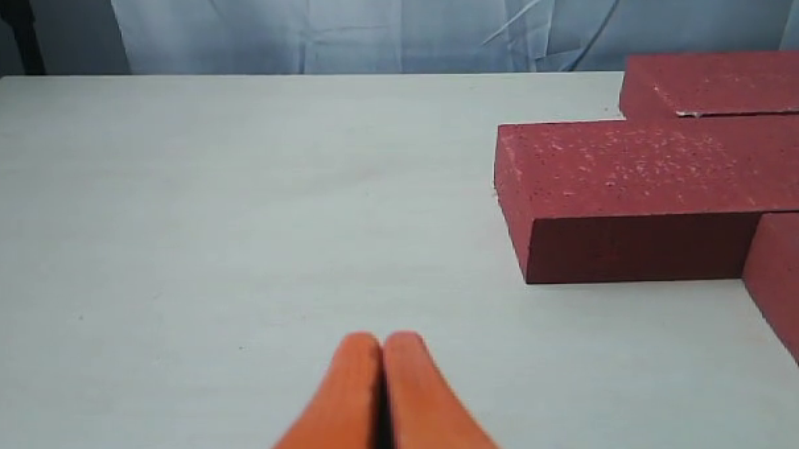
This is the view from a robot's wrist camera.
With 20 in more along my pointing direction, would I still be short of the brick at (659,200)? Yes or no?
no
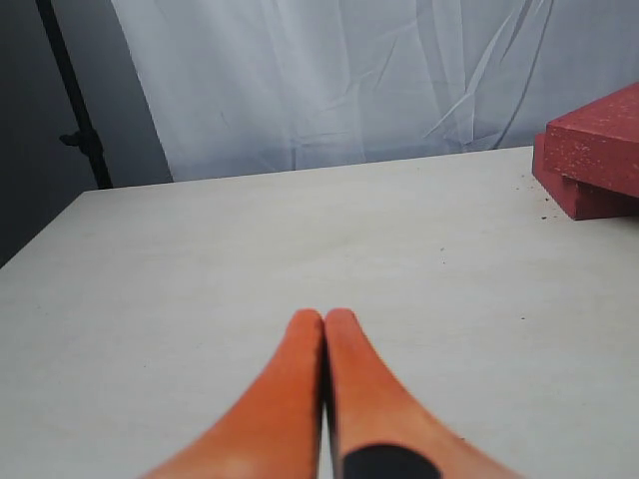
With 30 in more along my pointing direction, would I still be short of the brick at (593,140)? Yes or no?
no
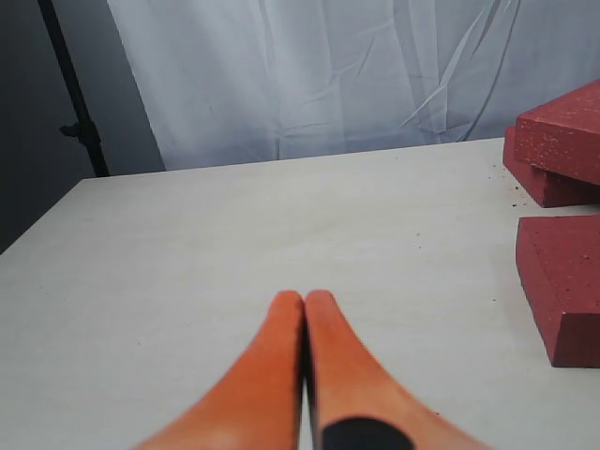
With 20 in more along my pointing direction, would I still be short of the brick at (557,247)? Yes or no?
no
